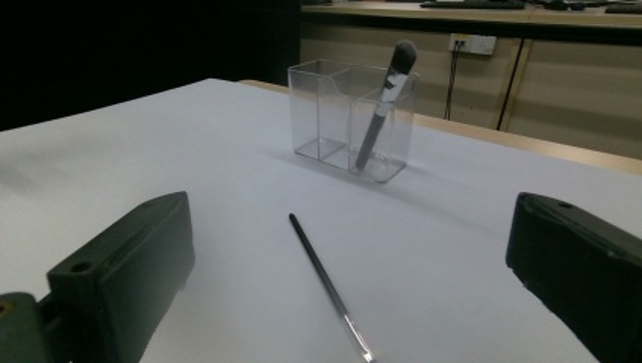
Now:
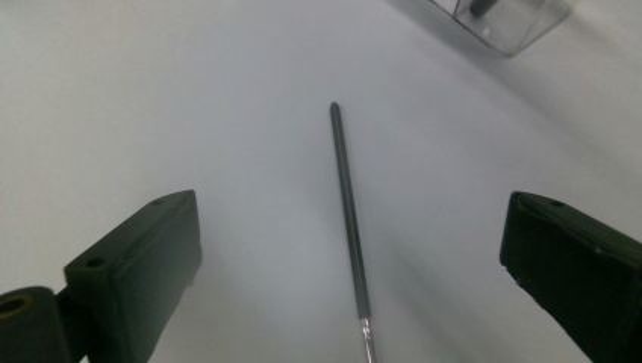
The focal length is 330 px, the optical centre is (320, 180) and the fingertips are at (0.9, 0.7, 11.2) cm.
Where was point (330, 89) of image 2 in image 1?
[287, 208]
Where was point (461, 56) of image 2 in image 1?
[358, 186]
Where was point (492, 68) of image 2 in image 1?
[377, 189]
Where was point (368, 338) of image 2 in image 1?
[352, 325]
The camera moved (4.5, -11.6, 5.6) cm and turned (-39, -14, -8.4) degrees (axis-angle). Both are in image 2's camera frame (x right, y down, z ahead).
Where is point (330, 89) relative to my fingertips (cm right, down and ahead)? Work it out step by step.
Match in image 1: (287, 208)
Lens distortion: small
Corrected for the turn = (287, 208) rotated by (39, 14, 8.4) degrees = (388, -45)
Parallax in y = -45 - 89 = -134 px
Pixels from centre = -45 - 180 = -225 px
Depth = (focal length * move down - pixels from centre * move ahead) / parallax = (330 * (-11.6) - (-225) * 5.6) / (-134) = (-3828 - (-1260)) / (-134) = -2568 / (-134) = 19.2 cm
Right of the camera = (x - centre x) * depth / focal length = (330 - 320) * 19.2 / 330 = 0.6 cm
Down from the camera = (y - centre y) * depth / focal length = (89 - 180) * 19.2 / 330 = -5.3 cm
From the fingertips = (right, down, depth) - fingertips = (0.6, -5.3, 19.2) - (0.9, 0.7, 11.2) = (-0.3, -6.0, 8.0) cm
Between the fingers? no
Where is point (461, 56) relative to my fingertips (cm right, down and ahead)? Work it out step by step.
Match in image 1: (358, 186)
Lens distortion: small
Corrected for the turn = (358, 186) rotated by (39, 14, 8.4) degrees = (489, -71)
Parallax in y = -71 - 56 = -127 px
Pixels from centre = -71 - 180 = -251 px
Depth = (focal length * move down - pixels from centre * move ahead) / parallax = (330 * (-11.6) - (-251) * 5.6) / (-127) = (-3828 - (-1405.6)) / (-127) = -2422.4 / (-127) = 19.1 cm
Right of the camera = (x - centre x) * depth / focal length = (461 - 320) * 19.1 / 330 = 8.2 cm
Down from the camera = (y - centre y) * depth / focal length = (56 - 180) * 19.1 / 330 = -7.2 cm
From the fingertips = (right, down, depth) - fingertips = (8.2, -7.2, 19.1) - (0.9, 0.7, 11.2) = (7.3, -7.9, 7.9) cm
Between the fingers? no
